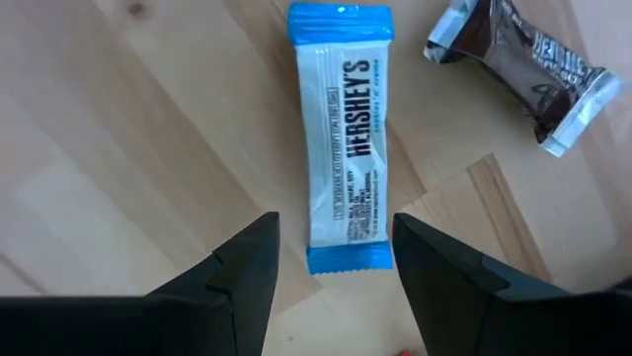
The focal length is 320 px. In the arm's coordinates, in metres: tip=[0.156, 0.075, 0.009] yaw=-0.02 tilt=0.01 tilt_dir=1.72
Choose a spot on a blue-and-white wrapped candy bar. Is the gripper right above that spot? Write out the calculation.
Blue-and-white wrapped candy bar: pixel (345, 148)
Spot straight below the gripper: (344, 224)
Offset right in the picture ≈ -0.001 m
Offset up in the picture ≈ 0.028 m
Picture right, in the arm's axes = (cos(yaw), sin(yaw)) = (cos(-0.02), sin(-0.02)) = (1.000, -0.020)
Picture up, in the arm's axes = (-sin(yaw), cos(yaw)) = (0.020, 1.000)
Move = offset right × picture right + offset up × picture up = -0.001 × (1.000, -0.020) + 0.028 × (0.020, 1.000) = (0.000, 0.028) m
Goal = tip + move = (0.156, 0.075) + (0.000, 0.028) = (0.156, 0.103) m
Distance to move = √(0.000² + 0.028²) = 0.028 m
Lined up (within 0.02 m)? 0.028 ≥ 0.02, so no
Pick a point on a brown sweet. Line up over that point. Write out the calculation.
Brown sweet: pixel (522, 68)
Spot straight below the gripper: (344, 224)
Offset right in the picture ≈ 0.055 m
Offset up in the picture ≈ 0.053 m
Picture right, in the arm's axes = (cos(yaw), sin(yaw)) = (cos(-0.02), sin(-0.02)) = (1.000, -0.020)
Picture up, in the arm's axes = (-sin(yaw), cos(yaw)) = (0.020, 1.000)
Move = offset right × picture right + offset up × picture up = 0.055 × (1.000, -0.020) + 0.053 × (0.020, 1.000) = (0.056, 0.052) m
Goal = tip + move = (0.156, 0.075) + (0.056, 0.052) = (0.212, 0.127) m
Distance to move = √(0.056² + 0.052²) = 0.076 m
Lined up before the move (within 0.02 m)? 0.076 ≥ 0.02, so no
